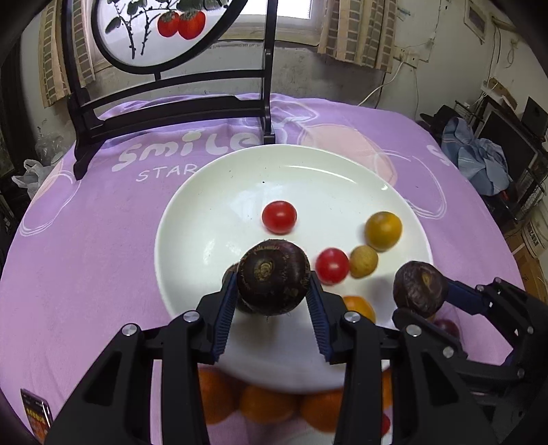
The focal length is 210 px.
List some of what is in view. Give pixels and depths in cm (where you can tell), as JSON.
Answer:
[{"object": "dark brown water chestnut", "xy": [273, 277]}, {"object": "small tan fruit", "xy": [364, 262], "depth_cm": 16.4}, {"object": "small packet", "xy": [36, 411]}, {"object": "white plate", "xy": [240, 178], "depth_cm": 23.2}]

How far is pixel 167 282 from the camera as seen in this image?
0.449ft

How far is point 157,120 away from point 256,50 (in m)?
0.68

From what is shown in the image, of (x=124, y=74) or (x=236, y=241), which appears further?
(x=124, y=74)

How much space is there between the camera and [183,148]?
0.28 meters

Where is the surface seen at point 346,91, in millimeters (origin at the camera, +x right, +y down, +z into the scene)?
(375, -661, 840)

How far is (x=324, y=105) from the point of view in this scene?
0.39 m

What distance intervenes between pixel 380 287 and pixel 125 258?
248mm

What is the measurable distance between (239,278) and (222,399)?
0.276 ft

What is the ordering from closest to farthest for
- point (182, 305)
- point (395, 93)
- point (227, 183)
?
1. point (182, 305)
2. point (227, 183)
3. point (395, 93)

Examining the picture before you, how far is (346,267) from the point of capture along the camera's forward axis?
159 millimetres

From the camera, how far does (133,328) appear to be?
2.50 inches

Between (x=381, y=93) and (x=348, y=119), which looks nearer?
(x=348, y=119)

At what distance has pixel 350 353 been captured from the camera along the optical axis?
0.206ft

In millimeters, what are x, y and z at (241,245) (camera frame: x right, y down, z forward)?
(-26, 18, 191)

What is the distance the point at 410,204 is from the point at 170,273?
289 millimetres

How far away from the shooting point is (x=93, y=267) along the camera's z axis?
0.16m

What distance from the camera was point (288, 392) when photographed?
9.7 cm
